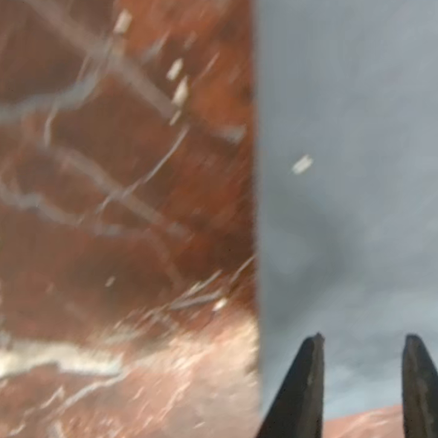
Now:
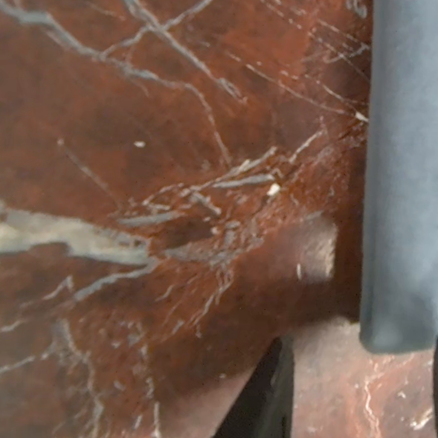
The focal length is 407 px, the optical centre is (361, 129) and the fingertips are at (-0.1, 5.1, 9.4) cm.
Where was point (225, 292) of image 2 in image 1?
[185, 390]
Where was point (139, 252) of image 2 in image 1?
[113, 365]
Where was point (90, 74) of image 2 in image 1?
[71, 235]
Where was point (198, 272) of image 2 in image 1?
[162, 376]
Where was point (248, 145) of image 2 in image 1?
[196, 272]
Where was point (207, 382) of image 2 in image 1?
out of view
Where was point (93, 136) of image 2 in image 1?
[75, 280]
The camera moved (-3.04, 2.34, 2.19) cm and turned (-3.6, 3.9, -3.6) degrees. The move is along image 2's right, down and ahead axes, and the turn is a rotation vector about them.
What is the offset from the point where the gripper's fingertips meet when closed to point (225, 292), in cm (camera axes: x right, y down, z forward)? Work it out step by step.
Same point in image 1: (185, 390)
Lens distortion: small
Corrected for the turn = (185, 390) rotated by (3.6, -3.9, 3.6) degrees = (143, 351)
Disparity in x = 143 − 225 = -82 px
Pixels from centre = 143 − 361 = -218 px
Depth = (focal length × move right − pixels from centre × move ahead) ÷ disparity = (407 × (-3.04) − (-218) × 2.19) ÷ (-82) = (-1237.28 − (-477.42)) ÷ (-82) = -759.86 ÷ (-82) = 9.3 cm
Right of the camera ≈ -3.1 cm
Down from the camera ≈ 3.5 cm
Offset = (right, down, depth) − fingertips = (-3.1, 3.5, 9.3) − (-0.1, 5.1, 9.4) = (-3.0, -1.6, -0.1) cm
Between the fingers? maybe
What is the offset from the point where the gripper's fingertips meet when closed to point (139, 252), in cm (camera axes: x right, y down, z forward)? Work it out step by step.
Same point in image 1: (113, 365)
Lens distortion: small, but non-square pixels can throw off triangulation
Depth by eye ≈ 8.5 cm
Right of the camera ≈ -4.7 cm
Down from the camera ≈ 2.4 cm
Offset = (right, down, depth) − fingertips = (-4.7, 2.4, 8.5) − (-0.1, 5.1, 9.4) = (-4.6, -2.7, -0.9) cm
Between the fingers? no
